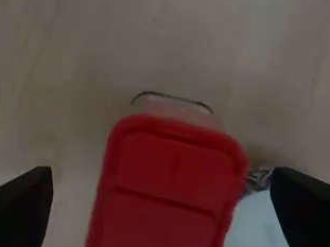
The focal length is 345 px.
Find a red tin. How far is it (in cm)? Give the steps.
Location: (162, 210)
Endpoints: (98, 181), (231, 214)
Apparent size = √((231 - 98)² + (214 - 181)²) = 137 px
Physical size ≈ 4.5 cm
Depth = focal length · physical size / apparent size = 345 · 4.5 / 137 = 11.3 cm
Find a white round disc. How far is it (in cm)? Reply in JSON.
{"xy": [257, 246], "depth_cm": 16.9}
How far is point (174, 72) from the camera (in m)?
0.187
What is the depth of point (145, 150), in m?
0.109
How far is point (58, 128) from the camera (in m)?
0.200
